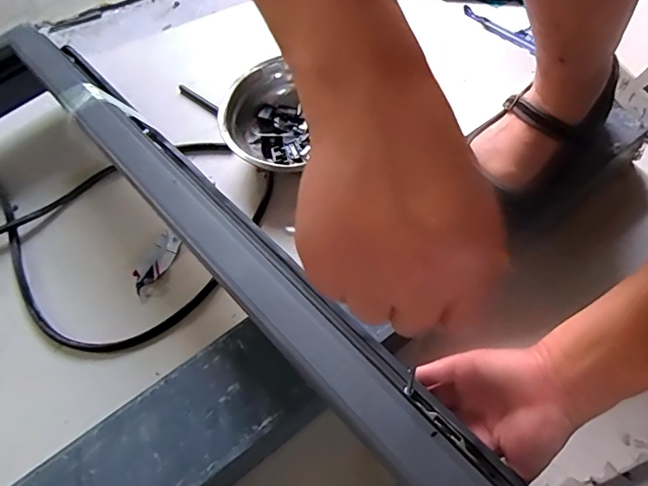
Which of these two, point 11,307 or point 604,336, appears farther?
point 11,307

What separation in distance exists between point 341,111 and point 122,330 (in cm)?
42.6

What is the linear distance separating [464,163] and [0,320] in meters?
0.58

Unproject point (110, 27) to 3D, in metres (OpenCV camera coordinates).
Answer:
(-0.370, -0.380, 0.857)

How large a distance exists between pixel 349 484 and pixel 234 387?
0.428ft

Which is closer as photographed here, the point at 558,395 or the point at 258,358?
the point at 558,395

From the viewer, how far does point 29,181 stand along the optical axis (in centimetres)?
65.7

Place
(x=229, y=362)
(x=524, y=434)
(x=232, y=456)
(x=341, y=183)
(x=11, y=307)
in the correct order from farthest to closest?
(x=11, y=307) → (x=229, y=362) → (x=232, y=456) → (x=524, y=434) → (x=341, y=183)

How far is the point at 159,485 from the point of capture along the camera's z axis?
38.0 cm

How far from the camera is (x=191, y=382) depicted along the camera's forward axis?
42.1cm

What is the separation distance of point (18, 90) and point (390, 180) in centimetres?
68.9

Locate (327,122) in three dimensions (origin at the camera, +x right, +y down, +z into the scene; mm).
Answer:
(2, -48, 183)

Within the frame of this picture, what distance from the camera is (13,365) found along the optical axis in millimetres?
535

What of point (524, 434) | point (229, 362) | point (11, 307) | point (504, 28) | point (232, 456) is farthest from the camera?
point (504, 28)

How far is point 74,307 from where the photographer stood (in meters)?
0.54

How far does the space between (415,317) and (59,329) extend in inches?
18.38

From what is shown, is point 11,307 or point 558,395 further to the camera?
point 11,307

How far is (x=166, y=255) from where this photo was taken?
567 millimetres

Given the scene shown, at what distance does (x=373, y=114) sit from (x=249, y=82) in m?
0.48

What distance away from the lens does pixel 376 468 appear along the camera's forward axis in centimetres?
39.8

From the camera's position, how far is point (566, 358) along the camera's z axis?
293 mm

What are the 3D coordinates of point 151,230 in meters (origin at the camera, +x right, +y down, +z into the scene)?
(-0.205, -0.015, 0.583)

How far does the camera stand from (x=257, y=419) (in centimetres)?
39.1
